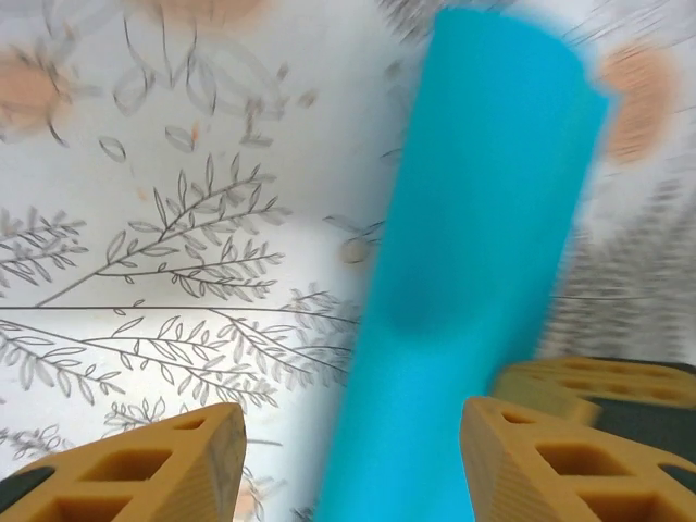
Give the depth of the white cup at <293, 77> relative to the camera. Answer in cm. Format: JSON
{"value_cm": null}
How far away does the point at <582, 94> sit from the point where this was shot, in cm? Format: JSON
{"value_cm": 13.6}
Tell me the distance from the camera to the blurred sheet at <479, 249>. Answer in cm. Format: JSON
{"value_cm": 13.6}
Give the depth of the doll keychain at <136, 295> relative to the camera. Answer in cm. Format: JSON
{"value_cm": null}
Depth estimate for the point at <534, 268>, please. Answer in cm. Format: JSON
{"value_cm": 15.2}
